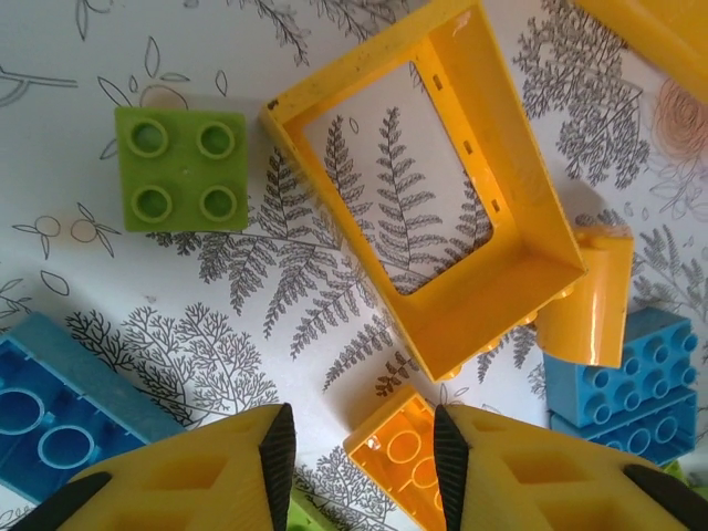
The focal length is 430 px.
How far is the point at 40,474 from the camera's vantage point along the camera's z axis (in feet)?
0.382

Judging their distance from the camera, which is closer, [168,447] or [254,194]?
[168,447]

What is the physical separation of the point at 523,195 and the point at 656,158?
8.6 centimetres

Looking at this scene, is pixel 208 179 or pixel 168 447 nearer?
pixel 168 447

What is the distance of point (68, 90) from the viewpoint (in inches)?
4.61

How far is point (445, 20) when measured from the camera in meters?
0.111

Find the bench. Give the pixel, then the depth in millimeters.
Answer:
(332, 45), 136 millimeters

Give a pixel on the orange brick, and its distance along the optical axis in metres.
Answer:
[398, 456], 0.150 metres

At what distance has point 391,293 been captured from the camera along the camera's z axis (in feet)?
0.521

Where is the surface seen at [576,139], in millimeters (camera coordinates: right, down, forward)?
(88, -51, 171)

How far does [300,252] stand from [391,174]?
1.64 inches

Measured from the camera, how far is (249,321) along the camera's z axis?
14.6 cm

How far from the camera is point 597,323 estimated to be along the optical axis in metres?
0.152

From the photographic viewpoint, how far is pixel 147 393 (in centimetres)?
14.0

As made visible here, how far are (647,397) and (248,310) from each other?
0.572 feet

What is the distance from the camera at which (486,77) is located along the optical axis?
0.418 feet

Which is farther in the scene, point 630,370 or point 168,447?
point 630,370

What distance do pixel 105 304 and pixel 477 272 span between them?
12.9 centimetres

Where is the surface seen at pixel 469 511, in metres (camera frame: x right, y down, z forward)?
(0.018, 0.040, 0.069)
